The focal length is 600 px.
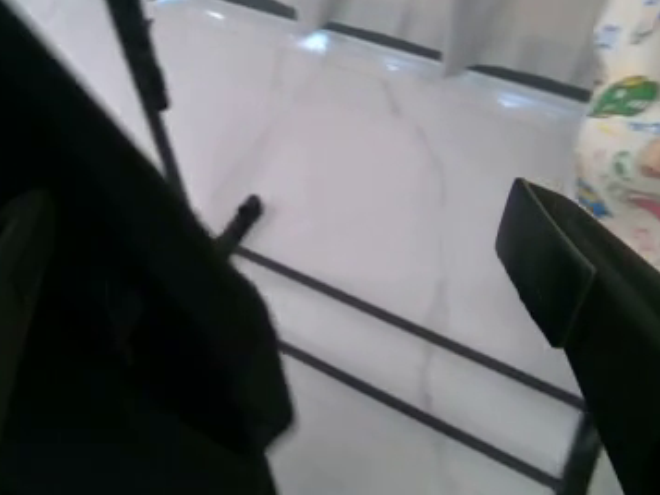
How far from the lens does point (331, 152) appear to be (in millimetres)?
1396

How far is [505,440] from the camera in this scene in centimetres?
104.6

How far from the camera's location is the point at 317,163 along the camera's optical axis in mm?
1379

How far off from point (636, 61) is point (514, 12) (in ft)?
3.292

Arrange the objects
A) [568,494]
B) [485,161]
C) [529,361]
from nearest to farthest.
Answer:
1. [568,494]
2. [529,361]
3. [485,161]

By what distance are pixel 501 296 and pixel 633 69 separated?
737 millimetres

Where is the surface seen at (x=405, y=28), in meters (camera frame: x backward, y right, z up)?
(-1.535, 0.187, 0.556)

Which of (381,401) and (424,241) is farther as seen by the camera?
(424,241)

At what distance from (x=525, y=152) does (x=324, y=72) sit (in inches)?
20.61

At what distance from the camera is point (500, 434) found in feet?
3.451

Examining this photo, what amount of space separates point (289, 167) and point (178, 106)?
1.189 ft

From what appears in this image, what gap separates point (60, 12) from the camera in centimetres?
171.3

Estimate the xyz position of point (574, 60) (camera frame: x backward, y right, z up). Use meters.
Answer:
(-1.416, 0.539, 0.423)

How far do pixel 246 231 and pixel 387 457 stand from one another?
0.519 metres

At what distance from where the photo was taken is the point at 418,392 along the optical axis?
1.091 meters

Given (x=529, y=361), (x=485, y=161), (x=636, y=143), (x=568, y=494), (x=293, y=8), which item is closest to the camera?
(x=636, y=143)

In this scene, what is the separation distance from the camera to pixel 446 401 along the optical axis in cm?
108.1

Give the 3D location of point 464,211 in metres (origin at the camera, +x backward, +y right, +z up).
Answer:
(-1.301, 0.273, 0.077)

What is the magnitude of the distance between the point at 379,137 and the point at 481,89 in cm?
28.6

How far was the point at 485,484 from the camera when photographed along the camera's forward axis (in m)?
1.008

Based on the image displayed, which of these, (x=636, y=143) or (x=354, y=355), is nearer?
(x=636, y=143)

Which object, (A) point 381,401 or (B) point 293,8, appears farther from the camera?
(B) point 293,8

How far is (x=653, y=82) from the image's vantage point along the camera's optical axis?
1.557ft
